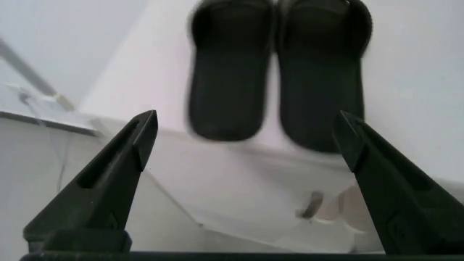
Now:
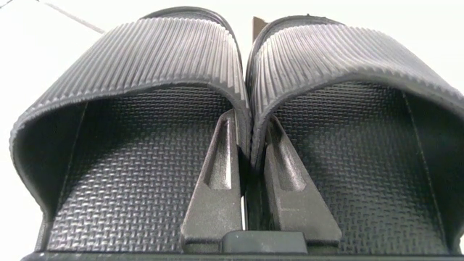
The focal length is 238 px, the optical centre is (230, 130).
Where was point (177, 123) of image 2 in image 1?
out of view
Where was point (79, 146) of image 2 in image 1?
out of view
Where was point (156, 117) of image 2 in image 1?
out of view
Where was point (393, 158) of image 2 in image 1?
out of view
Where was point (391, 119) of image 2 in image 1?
out of view
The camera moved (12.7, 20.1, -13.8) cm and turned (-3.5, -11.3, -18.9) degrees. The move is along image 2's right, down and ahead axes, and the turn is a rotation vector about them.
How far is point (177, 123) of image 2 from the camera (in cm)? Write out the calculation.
Match in image 1: out of view, so can't triangulate
Depth by eye ~ 16.5 cm
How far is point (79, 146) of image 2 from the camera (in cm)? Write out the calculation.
Match in image 1: out of view, so can't triangulate
Depth by eye ~ 15.1 cm
